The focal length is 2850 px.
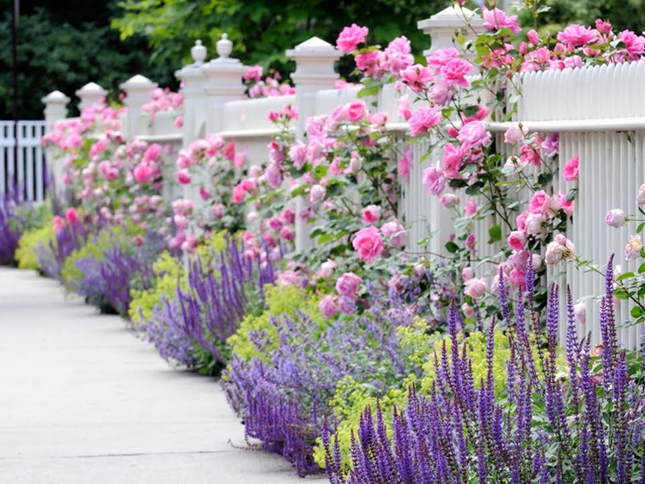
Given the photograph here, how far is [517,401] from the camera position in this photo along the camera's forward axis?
7.52m

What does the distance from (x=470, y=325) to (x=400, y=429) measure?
3827mm

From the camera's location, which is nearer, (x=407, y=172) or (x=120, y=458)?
(x=120, y=458)

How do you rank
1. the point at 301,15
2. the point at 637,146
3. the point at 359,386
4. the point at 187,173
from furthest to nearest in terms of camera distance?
the point at 301,15, the point at 187,173, the point at 359,386, the point at 637,146

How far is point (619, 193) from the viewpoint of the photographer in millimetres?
9298

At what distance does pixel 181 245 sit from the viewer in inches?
838

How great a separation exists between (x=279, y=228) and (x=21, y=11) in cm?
4285

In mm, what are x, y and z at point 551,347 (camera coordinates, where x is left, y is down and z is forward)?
(-614, 283, 7628)

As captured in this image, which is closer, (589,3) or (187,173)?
(187,173)

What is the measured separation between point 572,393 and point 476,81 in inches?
150

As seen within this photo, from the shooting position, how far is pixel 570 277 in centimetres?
1032

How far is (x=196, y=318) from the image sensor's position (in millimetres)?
15495

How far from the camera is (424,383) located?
31.3 ft

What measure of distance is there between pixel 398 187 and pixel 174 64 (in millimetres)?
26578

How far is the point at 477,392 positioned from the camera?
8.70 meters

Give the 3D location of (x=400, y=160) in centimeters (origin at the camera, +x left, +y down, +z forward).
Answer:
(-38, -40, 1406)

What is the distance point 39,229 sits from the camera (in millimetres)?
31635

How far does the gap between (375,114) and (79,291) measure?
930 centimetres

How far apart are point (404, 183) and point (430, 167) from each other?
235 centimetres

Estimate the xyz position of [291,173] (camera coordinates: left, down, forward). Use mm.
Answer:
(169, -373, 15450)

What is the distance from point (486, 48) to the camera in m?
11.5

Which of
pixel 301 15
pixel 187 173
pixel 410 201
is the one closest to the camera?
pixel 410 201
